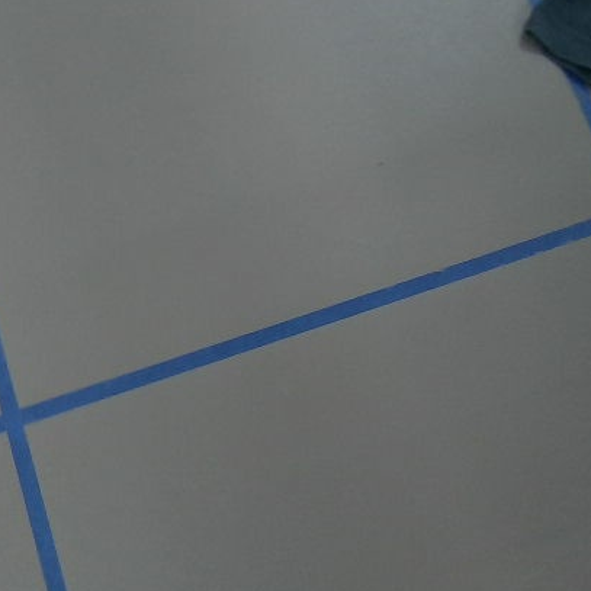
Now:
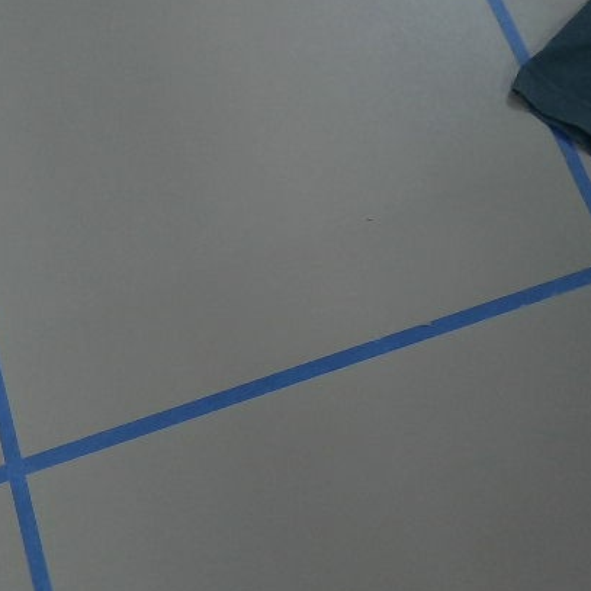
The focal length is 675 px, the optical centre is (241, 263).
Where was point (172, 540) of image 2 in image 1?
[180, 494]
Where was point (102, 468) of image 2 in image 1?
[106, 419]
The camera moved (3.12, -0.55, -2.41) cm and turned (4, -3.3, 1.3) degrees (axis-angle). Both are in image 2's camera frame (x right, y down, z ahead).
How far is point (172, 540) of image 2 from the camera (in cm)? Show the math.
Same point in image 1: (180, 494)
Lens distortion: small
With the camera's turn undone = (180, 494) rotated by (-4, 3.3, -1.3) degrees = (224, 548)
Parallax in x = 224 - 172 = 52 px
Pixels from centre = 224 - 241 = -17 px
Depth = (focal length * move right - pixels from centre * move ahead) / parallax = (675 * 3.12 - (-17) * (-2.41)) / 52 = (2106 - 40.97) / 52 = 2065.03 / 52 = 39.7 cm
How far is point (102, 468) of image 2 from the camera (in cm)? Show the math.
Same point in image 1: (106, 419)
Lens distortion: small
With the camera's turn undone = (106, 419) rotated by (-4, 3.3, -1.3) degrees = (148, 470)
Parallax in x = 148 - 102 = 46 px
Pixels from centre = 148 - 241 = -93 px
Depth = (focal length * move right - pixels from centre * move ahead) / parallax = (675 * 3.12 - (-93) * (-2.41)) / 46 = (2106 - 224.13) / 46 = 1881.87 / 46 = 40.9 cm
